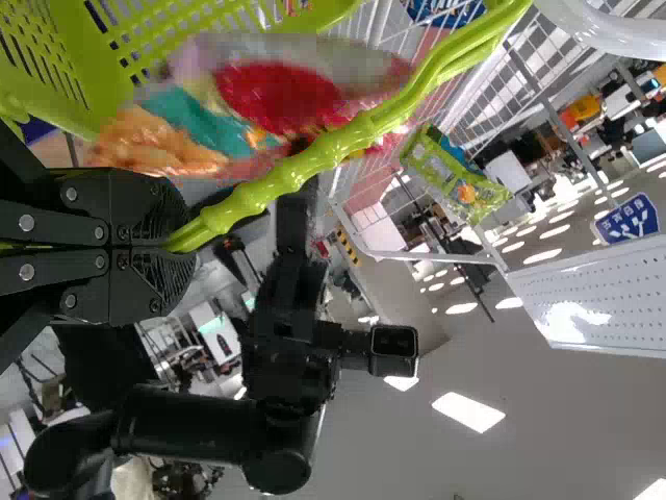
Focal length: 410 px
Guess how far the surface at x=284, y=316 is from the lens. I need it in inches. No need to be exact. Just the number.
13
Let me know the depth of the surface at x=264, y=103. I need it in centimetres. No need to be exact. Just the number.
20
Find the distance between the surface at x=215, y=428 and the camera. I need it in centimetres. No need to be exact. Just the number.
41
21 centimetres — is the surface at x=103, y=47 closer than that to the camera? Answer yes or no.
no
